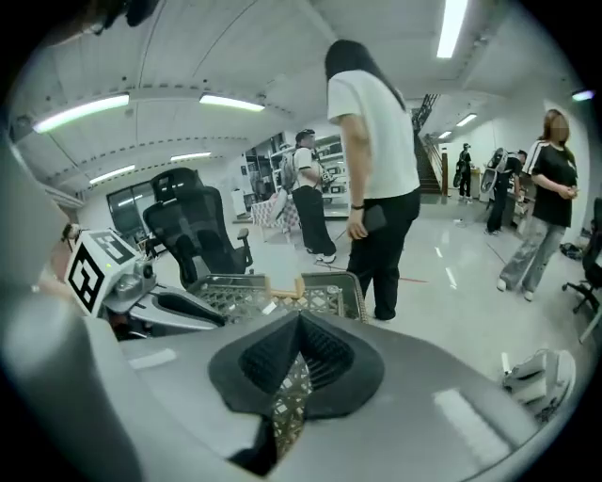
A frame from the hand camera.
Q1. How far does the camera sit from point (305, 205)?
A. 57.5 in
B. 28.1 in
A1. A

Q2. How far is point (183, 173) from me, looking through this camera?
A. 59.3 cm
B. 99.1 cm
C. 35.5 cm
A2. A

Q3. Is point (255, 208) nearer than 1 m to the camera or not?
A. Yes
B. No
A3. B

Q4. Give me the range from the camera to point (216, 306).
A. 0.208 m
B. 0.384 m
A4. B

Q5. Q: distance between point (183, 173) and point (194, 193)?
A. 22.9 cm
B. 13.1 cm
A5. B

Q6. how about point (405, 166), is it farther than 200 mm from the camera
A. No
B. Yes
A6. B

